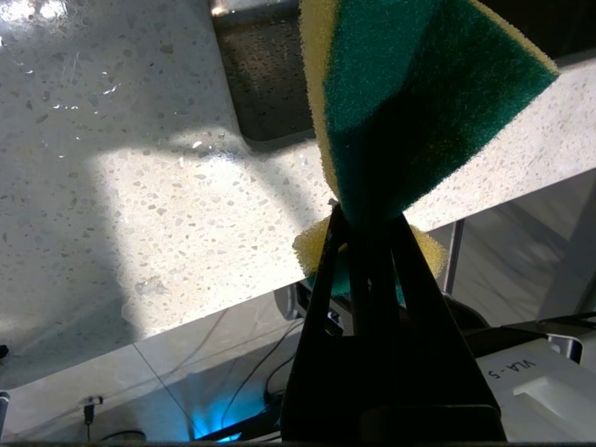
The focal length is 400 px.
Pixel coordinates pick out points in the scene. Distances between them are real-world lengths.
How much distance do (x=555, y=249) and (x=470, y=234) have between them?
0.740ft

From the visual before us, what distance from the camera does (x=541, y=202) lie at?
0.667 meters

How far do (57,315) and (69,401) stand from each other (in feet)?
4.590

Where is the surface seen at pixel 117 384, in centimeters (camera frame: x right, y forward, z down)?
(-60.7, 139.8, 54.5)

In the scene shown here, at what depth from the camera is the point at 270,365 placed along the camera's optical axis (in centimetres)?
164.1

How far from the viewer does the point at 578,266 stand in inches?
25.02

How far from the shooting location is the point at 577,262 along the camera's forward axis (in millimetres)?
633

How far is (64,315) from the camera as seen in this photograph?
0.728 ft

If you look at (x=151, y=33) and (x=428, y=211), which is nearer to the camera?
(x=151, y=33)

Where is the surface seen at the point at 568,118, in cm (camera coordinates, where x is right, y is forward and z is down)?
(20.1, 28.3, -7.8)

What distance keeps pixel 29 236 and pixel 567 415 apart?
17.41 inches

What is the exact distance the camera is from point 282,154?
212 mm

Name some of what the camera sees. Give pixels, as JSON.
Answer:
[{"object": "yellow-green sponge", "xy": [416, 93]}]

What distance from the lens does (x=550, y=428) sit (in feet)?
1.099

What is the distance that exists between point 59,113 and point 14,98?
0.014 meters

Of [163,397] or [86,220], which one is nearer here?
[86,220]

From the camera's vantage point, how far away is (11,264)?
0.196m

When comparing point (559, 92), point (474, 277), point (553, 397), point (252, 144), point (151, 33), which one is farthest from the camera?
point (474, 277)
